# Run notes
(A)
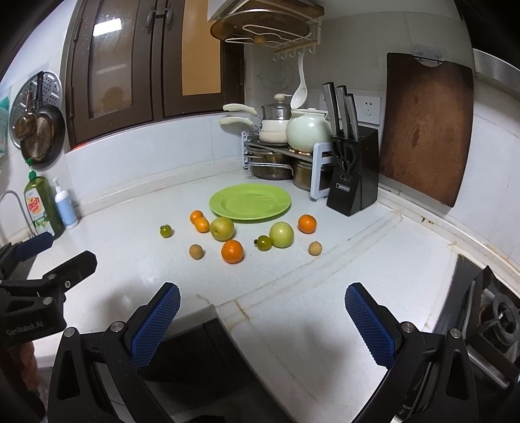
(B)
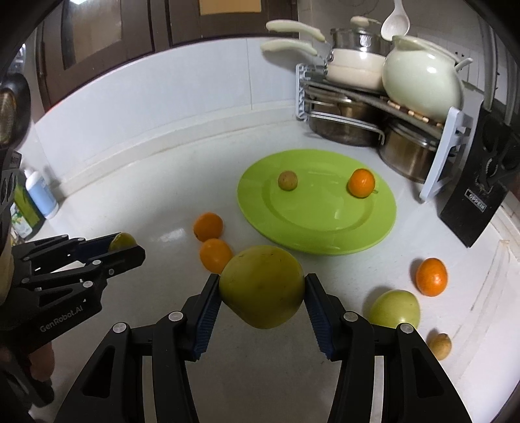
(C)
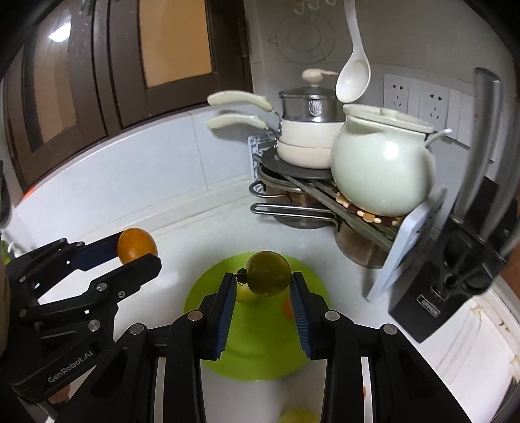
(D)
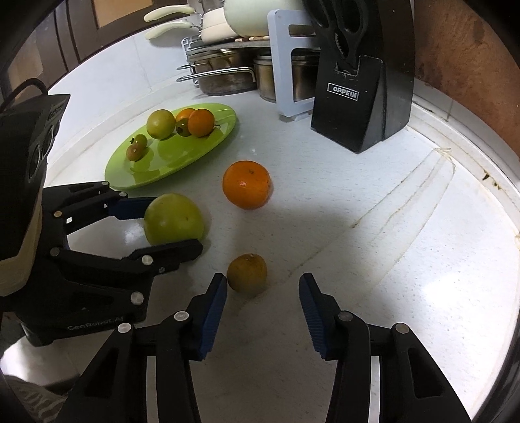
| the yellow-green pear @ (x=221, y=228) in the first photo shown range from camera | 38.8cm. |
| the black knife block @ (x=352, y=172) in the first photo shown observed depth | 44.7cm. |
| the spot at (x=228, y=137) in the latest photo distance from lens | 25.6cm. |
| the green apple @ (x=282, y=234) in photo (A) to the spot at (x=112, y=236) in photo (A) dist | 43.3cm. |
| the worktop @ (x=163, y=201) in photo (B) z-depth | 28.8cm. |
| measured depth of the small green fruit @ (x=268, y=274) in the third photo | 10.7cm. |
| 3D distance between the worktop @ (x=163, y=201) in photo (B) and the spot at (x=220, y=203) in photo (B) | 10.1cm. |
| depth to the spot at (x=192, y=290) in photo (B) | 18.5cm. |
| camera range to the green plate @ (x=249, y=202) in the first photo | 55.7cm. |
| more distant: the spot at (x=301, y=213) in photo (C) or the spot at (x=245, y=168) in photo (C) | The spot at (x=245, y=168) in photo (C). |
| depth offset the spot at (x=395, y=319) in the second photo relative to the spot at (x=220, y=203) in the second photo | -15.8cm. |
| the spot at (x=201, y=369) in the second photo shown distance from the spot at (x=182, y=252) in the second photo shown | 13.3cm. |
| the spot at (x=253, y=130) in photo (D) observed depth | 26.0cm. |
